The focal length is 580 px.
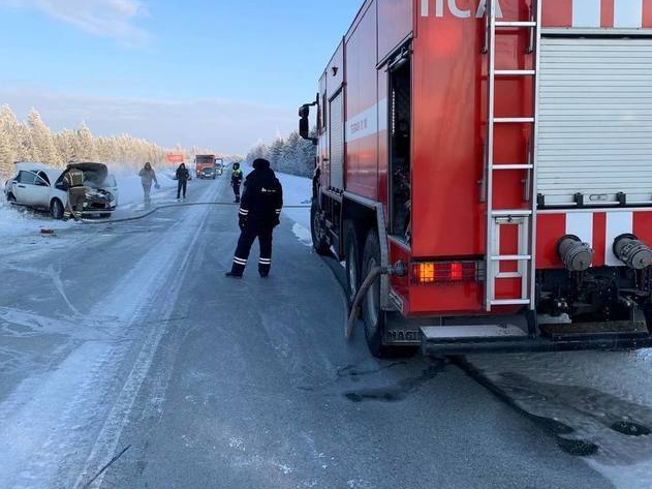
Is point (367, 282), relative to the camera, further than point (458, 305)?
Yes

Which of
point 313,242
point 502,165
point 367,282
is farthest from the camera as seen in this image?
point 313,242

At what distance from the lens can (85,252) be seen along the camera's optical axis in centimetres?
1144

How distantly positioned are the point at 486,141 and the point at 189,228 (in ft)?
41.7

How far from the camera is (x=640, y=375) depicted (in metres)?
4.67

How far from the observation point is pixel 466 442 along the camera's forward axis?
3.62m

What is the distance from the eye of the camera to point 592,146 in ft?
12.6

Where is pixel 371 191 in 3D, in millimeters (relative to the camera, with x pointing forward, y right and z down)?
(5288, 415, -480)

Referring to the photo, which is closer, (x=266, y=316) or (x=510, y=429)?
(x=510, y=429)

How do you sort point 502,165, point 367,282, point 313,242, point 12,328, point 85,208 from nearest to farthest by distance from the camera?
point 502,165 → point 367,282 → point 12,328 → point 313,242 → point 85,208

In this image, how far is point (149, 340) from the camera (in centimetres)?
565

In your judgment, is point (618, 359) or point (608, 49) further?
point (618, 359)

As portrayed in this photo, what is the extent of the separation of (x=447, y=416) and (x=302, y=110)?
27.4 feet

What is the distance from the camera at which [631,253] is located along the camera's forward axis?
3699mm

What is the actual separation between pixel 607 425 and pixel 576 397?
1.57 feet

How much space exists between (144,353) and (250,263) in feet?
17.2

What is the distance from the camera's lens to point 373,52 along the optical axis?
5.00 m

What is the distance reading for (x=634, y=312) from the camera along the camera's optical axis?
4010 millimetres

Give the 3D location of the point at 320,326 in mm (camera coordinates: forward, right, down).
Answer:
(6285, -54, 878)

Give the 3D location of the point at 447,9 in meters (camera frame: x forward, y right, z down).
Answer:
(3.63, 0.77, -1.47)

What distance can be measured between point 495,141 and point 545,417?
1887 mm

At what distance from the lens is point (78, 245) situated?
493 inches

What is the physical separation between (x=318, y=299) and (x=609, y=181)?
14.4ft
